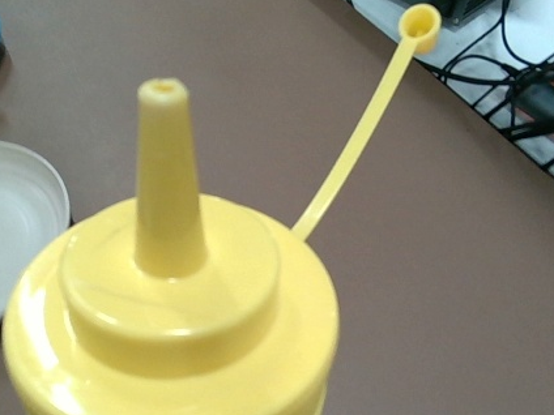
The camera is 320 mm above the table.
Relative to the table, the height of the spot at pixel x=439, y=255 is 0 mm.
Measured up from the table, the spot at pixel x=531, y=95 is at 20 mm.
